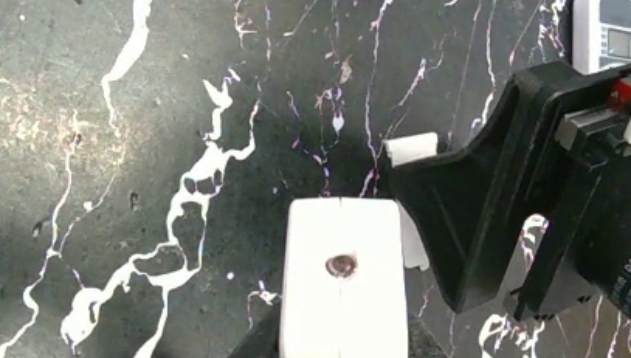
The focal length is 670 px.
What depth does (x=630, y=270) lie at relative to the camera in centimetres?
20.5

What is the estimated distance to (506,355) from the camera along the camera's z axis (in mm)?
363

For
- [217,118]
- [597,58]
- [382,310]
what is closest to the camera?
[382,310]

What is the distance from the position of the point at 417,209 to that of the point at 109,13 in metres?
0.141

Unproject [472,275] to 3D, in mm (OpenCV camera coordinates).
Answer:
(58, 35, 243)

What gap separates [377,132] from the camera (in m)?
0.309

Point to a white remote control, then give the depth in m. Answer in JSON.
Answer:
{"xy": [341, 327], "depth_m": 0.107}

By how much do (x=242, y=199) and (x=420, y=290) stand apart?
0.109 m

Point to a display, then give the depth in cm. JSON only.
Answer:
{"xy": [611, 24], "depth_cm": 38.6}

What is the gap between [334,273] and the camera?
11.3 cm

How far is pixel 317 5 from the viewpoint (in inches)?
11.40

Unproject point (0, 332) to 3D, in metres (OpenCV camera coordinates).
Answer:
(-0.102, 0.050, 0.220)

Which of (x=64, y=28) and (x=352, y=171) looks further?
(x=352, y=171)

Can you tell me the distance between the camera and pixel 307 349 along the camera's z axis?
4.16 inches

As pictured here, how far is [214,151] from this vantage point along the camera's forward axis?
0.862ft

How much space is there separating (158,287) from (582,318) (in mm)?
276

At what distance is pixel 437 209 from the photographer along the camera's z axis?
26.9 centimetres

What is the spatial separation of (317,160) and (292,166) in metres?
0.013

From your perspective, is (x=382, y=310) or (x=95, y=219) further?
(x=95, y=219)
